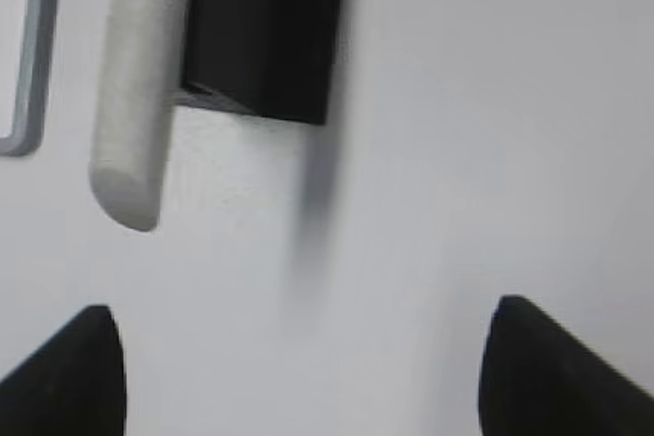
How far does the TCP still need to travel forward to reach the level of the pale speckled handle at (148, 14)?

114 mm

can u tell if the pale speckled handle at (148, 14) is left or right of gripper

Left

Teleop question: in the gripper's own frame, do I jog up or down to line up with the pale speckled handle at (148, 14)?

Up

